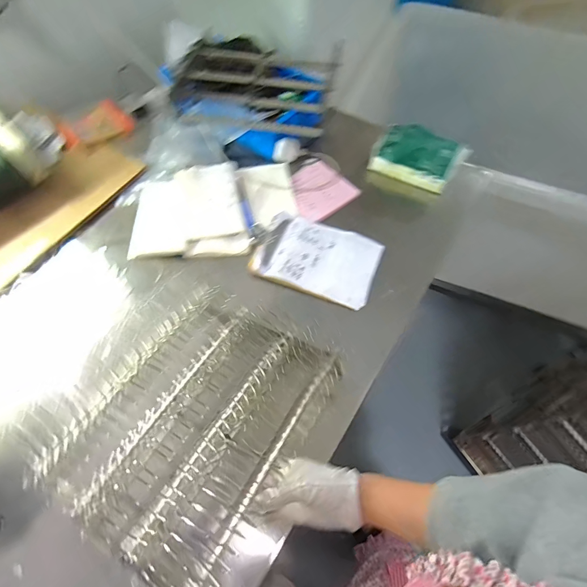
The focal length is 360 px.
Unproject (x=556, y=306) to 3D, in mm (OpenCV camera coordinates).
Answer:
(925, 45, 1257)

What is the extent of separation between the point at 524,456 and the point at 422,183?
80.2cm

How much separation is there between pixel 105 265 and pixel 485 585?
75.8 centimetres

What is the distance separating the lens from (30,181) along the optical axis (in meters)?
0.708

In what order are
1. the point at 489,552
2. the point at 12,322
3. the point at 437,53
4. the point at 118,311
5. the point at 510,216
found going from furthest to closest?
the point at 437,53 > the point at 510,216 > the point at 118,311 > the point at 12,322 > the point at 489,552

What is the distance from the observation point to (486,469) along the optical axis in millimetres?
1127

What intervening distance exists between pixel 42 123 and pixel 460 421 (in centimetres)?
154.6

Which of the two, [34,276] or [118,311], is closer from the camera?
[34,276]

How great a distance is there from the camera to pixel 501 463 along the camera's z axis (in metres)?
1.045

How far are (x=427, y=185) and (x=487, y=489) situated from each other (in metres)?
0.582

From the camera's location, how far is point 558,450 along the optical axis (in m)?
0.851

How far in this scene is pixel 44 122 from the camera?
2.755 feet

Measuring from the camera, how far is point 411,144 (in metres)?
0.718

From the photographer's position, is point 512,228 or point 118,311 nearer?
point 118,311

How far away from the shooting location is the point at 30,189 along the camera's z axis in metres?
0.730

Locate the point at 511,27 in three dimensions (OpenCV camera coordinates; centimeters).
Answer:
(86.5, -105.3, 141.2)

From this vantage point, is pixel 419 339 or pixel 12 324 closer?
pixel 12 324

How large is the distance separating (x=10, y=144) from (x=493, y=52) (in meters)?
1.829

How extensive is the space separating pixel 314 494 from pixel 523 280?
45.82 inches

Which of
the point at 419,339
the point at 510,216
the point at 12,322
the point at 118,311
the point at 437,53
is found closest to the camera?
the point at 12,322

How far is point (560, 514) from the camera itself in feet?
0.907

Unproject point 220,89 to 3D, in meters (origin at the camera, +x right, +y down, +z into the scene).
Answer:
(-0.152, -0.423, 0.739)

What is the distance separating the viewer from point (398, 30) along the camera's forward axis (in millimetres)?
1258
